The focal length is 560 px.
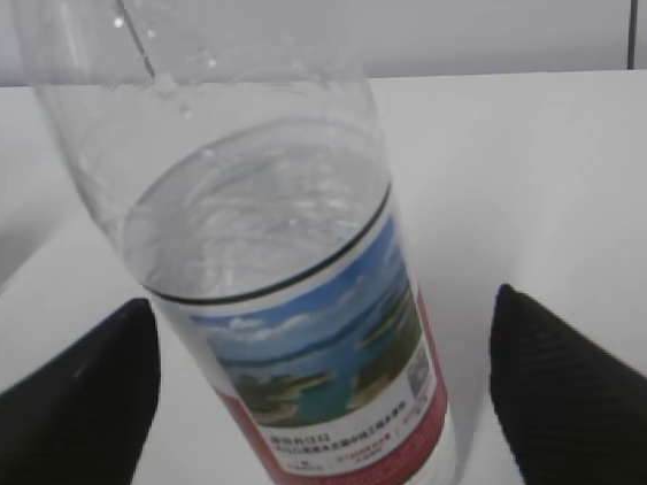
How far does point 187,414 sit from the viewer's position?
0.804ft

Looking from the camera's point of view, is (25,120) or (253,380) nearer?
(253,380)

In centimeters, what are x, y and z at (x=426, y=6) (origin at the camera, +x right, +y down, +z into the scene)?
(7.2, -16.5, 38.6)

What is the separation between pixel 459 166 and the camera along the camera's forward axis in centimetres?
32.1

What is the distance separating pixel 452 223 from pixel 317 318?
188 mm

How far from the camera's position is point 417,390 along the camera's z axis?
0.148 meters

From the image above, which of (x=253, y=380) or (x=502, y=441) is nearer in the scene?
(x=253, y=380)

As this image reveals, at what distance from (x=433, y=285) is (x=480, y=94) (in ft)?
0.557

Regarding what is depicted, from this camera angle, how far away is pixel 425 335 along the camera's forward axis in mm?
153

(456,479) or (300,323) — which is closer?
(300,323)

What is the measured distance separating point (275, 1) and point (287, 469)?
37.5cm

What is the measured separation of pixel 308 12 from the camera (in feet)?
1.406

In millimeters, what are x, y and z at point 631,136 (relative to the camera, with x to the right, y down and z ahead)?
(165, -57, 299)

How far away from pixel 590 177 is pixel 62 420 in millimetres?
274

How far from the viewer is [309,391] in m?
0.128

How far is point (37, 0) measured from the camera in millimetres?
541

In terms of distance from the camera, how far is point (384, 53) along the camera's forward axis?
0.428 m

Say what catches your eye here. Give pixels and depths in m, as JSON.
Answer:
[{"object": "bottle", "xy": [303, 345], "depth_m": 0.117}]
